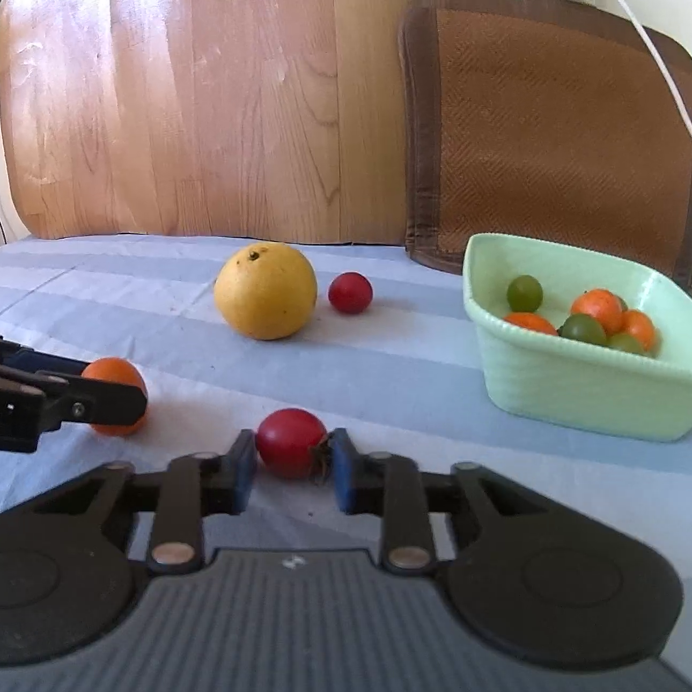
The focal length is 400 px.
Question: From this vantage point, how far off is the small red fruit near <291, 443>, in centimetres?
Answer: 13.4 centimetres

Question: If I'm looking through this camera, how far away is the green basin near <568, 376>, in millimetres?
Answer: 143 millimetres

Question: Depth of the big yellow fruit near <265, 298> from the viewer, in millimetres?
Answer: 229 millimetres

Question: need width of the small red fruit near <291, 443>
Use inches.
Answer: 0.9 inches

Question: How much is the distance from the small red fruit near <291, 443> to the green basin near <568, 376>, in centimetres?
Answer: 12.2 centimetres

